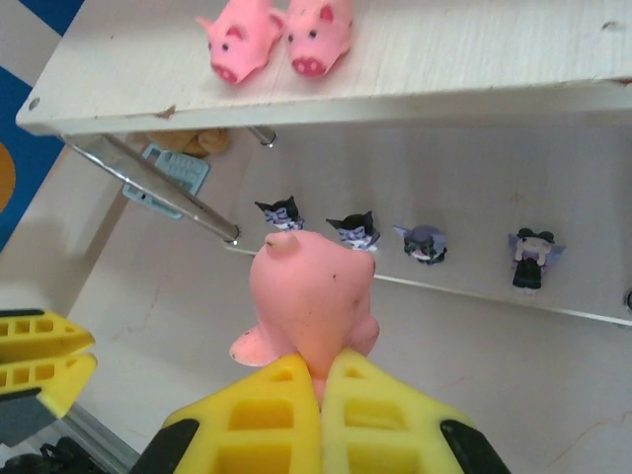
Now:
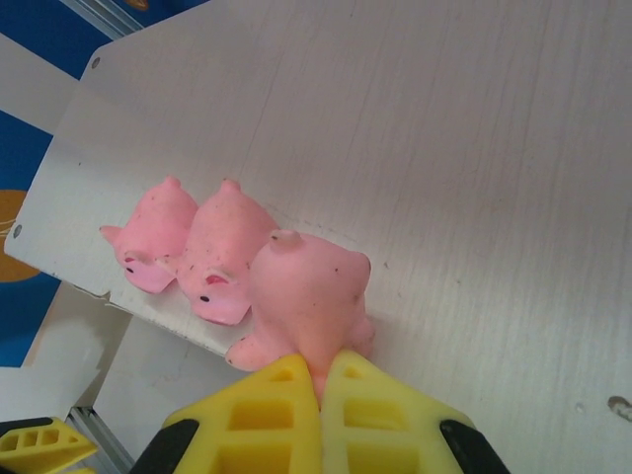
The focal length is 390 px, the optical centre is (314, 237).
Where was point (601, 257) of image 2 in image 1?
out of view
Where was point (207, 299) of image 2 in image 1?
[314, 35]
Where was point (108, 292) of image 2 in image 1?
[172, 107]
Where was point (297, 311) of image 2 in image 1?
moved
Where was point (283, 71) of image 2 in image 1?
out of view
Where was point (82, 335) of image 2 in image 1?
[31, 294]
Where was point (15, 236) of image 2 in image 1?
[31, 108]
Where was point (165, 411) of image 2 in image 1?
[129, 360]
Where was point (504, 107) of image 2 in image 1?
out of view
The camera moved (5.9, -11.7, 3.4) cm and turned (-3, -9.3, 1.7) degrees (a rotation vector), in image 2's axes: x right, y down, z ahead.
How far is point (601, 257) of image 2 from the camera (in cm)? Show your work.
Same point in image 1: out of view, so can't triangulate
Estimated depth ≈ 8.7 cm
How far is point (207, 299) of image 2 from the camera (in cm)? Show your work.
Same point in image 1: (314, 35)
Lens distortion: small
With the camera's turn undone = (314, 35) rotated by (3, 9.3, -1.7) degrees = (372, 5)
Shift in y = 5 − 299 = -294 px
Pixels from centre = 5 − 237 = -232 px
Depth = (focal length × move down − pixels from centre × move ahead) ÷ shift = (390 × (-11.7) − (-232) × 3.4) ÷ (-294) = (-4563 − (-788.8)) ÷ (-294) = -3774.2 ÷ (-294) = 12.8 cm
